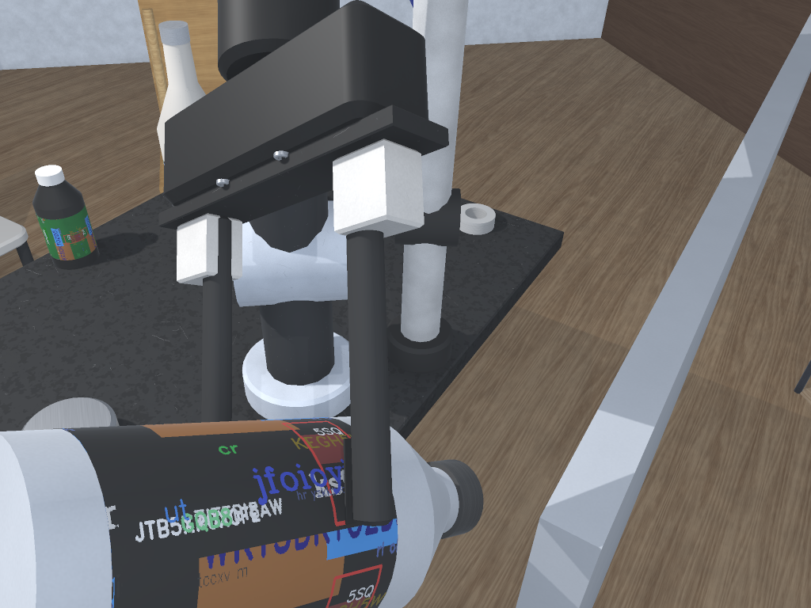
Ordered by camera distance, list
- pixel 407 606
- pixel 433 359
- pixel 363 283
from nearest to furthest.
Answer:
pixel 363 283 < pixel 433 359 < pixel 407 606

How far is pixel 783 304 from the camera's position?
7.468ft

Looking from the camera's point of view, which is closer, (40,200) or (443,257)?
(443,257)

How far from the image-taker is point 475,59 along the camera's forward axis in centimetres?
406.5

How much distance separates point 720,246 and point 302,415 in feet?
1.464

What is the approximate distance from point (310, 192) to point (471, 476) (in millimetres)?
128

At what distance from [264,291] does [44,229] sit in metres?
0.421

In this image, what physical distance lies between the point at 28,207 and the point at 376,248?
280.7 cm

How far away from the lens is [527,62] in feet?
13.333

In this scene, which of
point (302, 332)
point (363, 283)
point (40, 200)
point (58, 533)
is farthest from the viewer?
point (40, 200)

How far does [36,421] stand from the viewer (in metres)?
0.635

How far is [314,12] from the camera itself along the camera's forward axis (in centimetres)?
22.9

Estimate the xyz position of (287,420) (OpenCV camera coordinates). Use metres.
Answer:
(-0.038, 0.037, 0.218)

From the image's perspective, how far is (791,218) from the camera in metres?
2.721

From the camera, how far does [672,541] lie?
1.559 m

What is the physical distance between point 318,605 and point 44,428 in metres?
0.540

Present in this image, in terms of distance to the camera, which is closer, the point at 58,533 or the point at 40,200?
the point at 58,533

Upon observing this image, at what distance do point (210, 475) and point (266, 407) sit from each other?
515mm

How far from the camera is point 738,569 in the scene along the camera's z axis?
1.509 m

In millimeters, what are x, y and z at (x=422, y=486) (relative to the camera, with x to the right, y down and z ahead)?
(6, 59, 221)

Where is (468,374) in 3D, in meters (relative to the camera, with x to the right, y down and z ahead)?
(0.182, 0.202, 1.965)

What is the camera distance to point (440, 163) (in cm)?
60.7

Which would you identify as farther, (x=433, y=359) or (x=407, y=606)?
(x=407, y=606)
